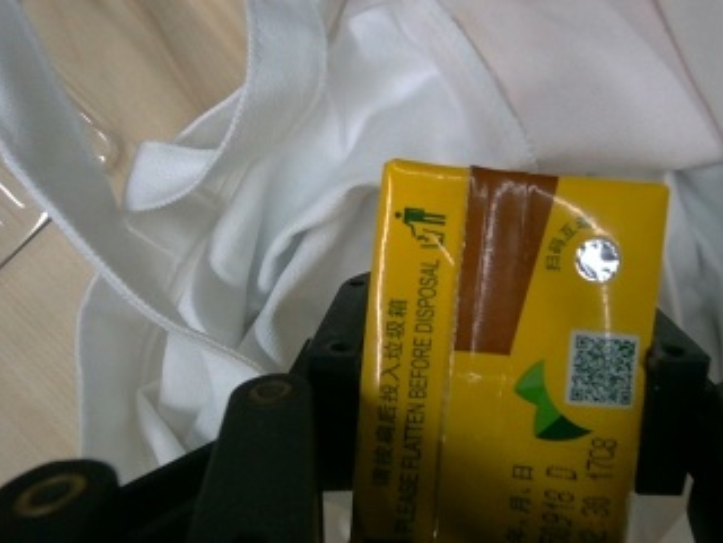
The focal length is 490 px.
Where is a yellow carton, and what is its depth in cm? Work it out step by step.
Location: (518, 265)
Opposite edges: (367, 349), (641, 374)
Size in the image = √((641 − 367)² + (374 − 349)²) = 275 px
True size ≈ 4.1 cm
Distance from the camera = focal length × true size ÷ size in the image = 490 × 4.1 ÷ 275 = 7.3 cm
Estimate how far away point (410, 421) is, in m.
0.073
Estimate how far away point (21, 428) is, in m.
0.185
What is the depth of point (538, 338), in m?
0.072
